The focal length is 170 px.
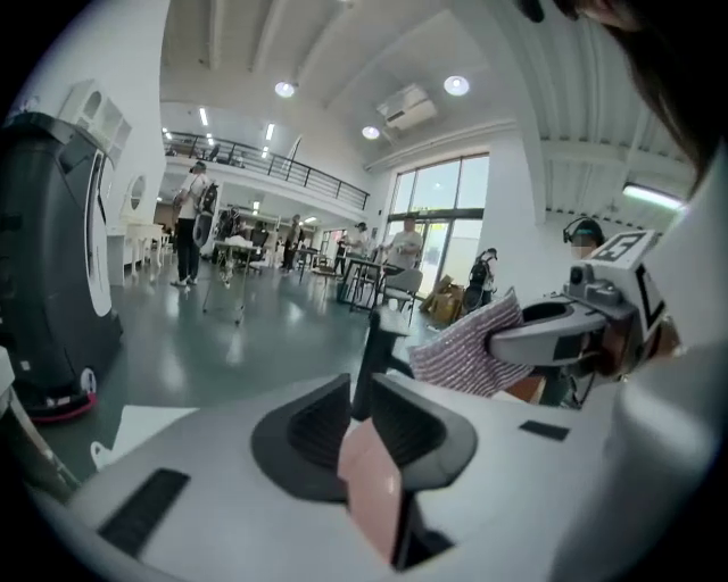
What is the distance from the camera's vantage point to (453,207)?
13.228 feet

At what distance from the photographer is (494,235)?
3.002 meters

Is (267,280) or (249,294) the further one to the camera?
(267,280)

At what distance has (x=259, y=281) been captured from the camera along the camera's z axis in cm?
294.8

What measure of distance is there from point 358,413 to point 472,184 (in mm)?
5334

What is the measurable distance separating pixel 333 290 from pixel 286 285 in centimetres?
96.2

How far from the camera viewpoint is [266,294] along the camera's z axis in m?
2.270

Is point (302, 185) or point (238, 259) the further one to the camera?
point (302, 185)

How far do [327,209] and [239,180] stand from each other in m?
2.890

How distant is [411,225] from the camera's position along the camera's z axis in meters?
2.552

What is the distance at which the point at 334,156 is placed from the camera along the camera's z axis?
5.162 m

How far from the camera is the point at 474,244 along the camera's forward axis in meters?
3.668

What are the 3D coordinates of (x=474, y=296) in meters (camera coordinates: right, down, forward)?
(1.906, 0.090, 2.587)

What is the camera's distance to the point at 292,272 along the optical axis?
4701 millimetres

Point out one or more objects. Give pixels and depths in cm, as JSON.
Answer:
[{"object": "scrubber", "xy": [469, 347], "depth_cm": 12.1}]

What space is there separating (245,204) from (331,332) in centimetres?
573.4

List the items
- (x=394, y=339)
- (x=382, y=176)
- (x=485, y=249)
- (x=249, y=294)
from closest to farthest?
1. (x=394, y=339)
2. (x=249, y=294)
3. (x=485, y=249)
4. (x=382, y=176)

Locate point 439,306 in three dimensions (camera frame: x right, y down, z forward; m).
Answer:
(1.574, 0.316, 3.283)
